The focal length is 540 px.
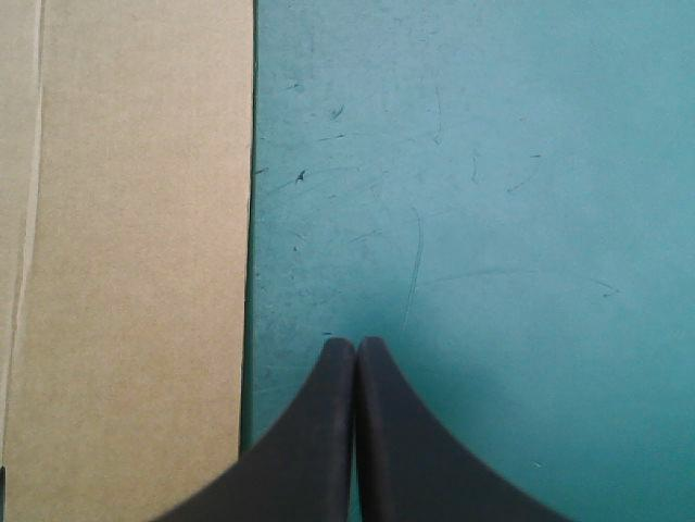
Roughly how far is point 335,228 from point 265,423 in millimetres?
84

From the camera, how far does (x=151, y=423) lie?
0.713 feet

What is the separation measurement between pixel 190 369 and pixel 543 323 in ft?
0.474

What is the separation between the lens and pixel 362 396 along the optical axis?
9.6 centimetres

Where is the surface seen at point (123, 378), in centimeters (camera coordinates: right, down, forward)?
(-9.1, 5.8, 22.1)

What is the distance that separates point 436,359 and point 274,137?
117 mm

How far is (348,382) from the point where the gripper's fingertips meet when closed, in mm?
25

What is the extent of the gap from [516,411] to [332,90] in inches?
6.07

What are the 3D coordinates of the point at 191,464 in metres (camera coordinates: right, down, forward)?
(-0.061, 0.091, 0.214)

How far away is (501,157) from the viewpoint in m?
0.229

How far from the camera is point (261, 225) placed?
0.758ft

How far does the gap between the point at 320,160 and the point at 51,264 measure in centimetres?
12.3

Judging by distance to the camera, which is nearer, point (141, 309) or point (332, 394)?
point (332, 394)

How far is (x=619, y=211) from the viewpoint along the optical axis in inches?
8.77

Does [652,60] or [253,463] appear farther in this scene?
[652,60]

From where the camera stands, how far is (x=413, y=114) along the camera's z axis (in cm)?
23.4

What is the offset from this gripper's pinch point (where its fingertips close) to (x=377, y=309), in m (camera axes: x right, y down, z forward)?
(0.011, -0.002, 0.100)

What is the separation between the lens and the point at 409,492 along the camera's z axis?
65 millimetres

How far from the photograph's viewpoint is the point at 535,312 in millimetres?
218

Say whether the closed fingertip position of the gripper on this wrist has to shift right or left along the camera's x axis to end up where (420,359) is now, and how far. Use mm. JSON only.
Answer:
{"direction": "right", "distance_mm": 29}

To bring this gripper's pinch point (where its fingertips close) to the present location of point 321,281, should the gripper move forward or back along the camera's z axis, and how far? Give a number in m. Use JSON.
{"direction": "forward", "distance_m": 0.103}

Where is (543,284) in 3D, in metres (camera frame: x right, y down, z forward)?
(0.080, 0.020, 0.220)

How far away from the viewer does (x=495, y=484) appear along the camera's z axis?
6.7 cm

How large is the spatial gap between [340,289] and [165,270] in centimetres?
7.4

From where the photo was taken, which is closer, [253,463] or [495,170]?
[253,463]
